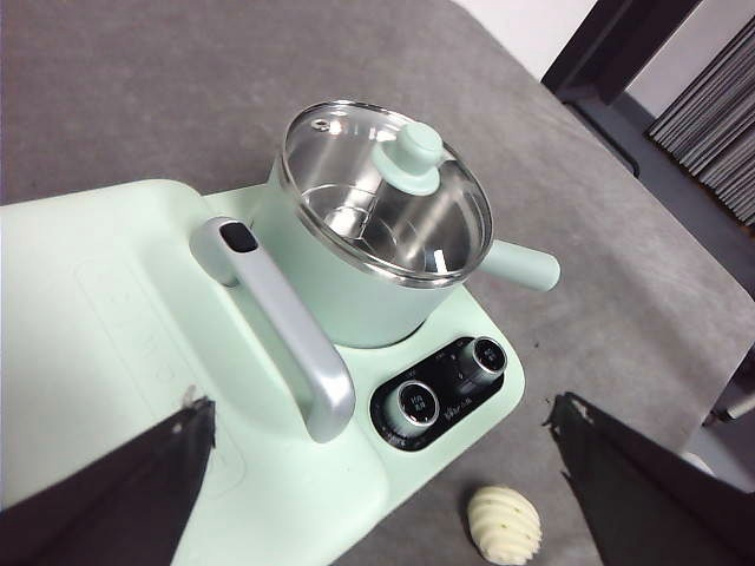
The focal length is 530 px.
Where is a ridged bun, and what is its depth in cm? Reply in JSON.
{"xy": [506, 524], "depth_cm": 38.7}
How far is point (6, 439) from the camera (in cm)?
23.4
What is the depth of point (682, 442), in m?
0.56
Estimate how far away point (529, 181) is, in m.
0.74
